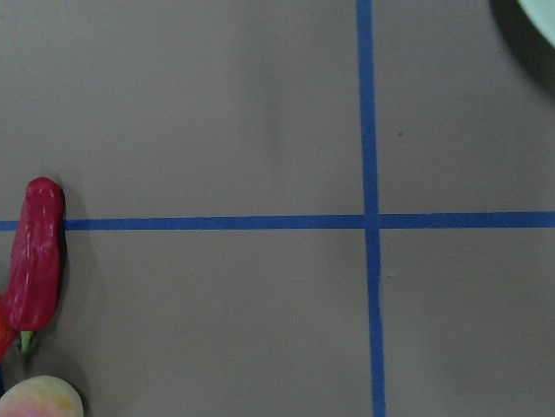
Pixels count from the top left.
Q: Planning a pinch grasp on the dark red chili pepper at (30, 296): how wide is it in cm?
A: I'd put it at 4.0 centimeters.
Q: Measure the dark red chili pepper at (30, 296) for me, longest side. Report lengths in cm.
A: 13.7 centimeters end to end.
